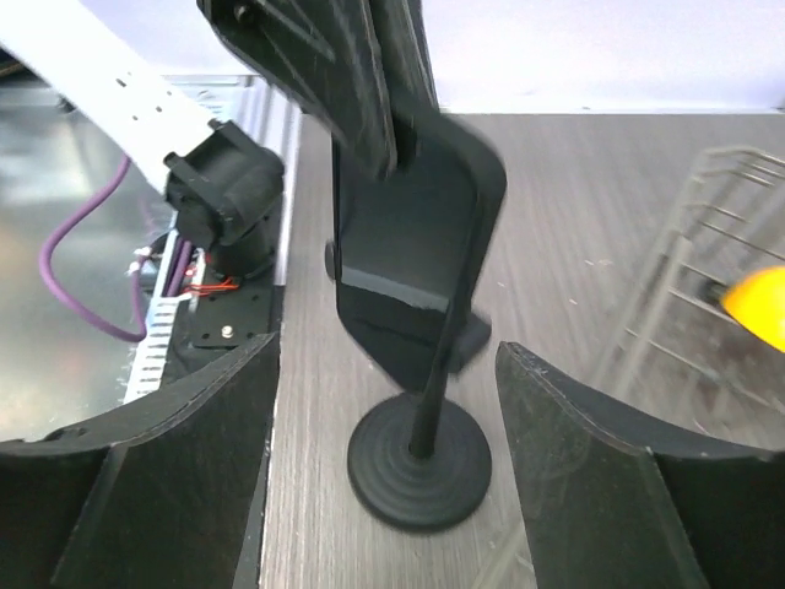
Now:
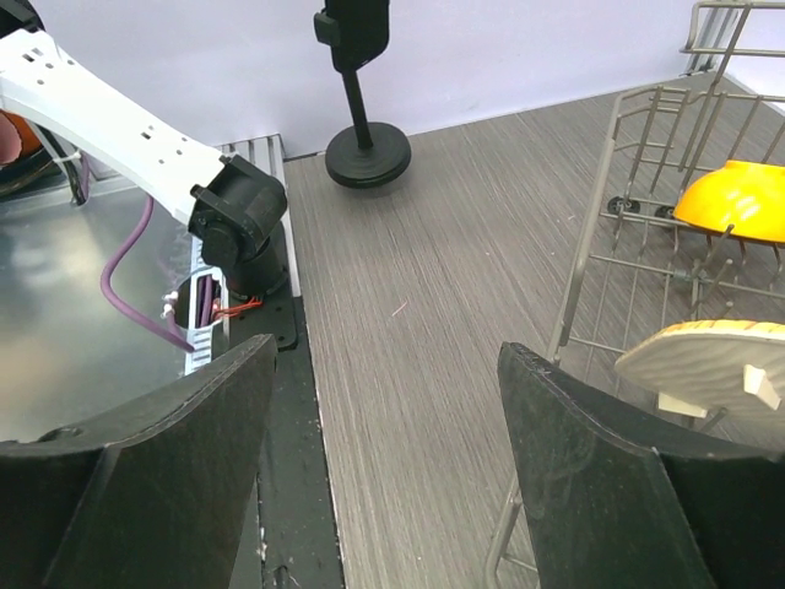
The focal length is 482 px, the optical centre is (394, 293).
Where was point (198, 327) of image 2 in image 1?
[164, 295]
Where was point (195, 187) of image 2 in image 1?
[171, 155]
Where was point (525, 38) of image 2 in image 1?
[610, 28]
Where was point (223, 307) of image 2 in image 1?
[196, 281]
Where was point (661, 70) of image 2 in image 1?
[757, 96]
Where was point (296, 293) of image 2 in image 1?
[279, 281]
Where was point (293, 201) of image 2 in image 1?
[302, 165]
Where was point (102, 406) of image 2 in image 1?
[41, 366]
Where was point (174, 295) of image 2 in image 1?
[146, 251]
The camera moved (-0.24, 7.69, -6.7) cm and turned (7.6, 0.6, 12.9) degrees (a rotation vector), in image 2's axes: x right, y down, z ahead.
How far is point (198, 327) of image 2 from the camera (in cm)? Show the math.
Same point in image 1: (164, 295)
Lens distortion: small
Corrected for the turn = (164, 295) rotated by (-7.6, -0.6, -12.9) degrees = (168, 412)
Disparity in y = 412 − 327 = 85 px
Pixels from centre = 412 − 293 = 119 px
Depth = (focal length × move down − pixels from centre × move ahead) / disparity = (482 × 7.69 − 119 × (-6.7)) / 85 = (3706.58 − (-797.3)) / 85 = 4503.88 / 85 = 53.0 cm
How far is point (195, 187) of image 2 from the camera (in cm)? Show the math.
Same point in image 1: (171, 155)
Lens distortion: small
Corrected for the turn = (171, 155) rotated by (-7.6, -0.6, -12.9) degrees = (152, 273)
Disparity in y = 273 − 187 = 86 px
Pixels from centre = 273 − 293 = -20 px
Depth = (focal length × move down − pixels from centre × move ahead) / disparity = (482 × 7.69 − (-20) × (-6.7)) / 86 = (3706.58 − 134) / 86 = 3572.58 / 86 = 41.5 cm
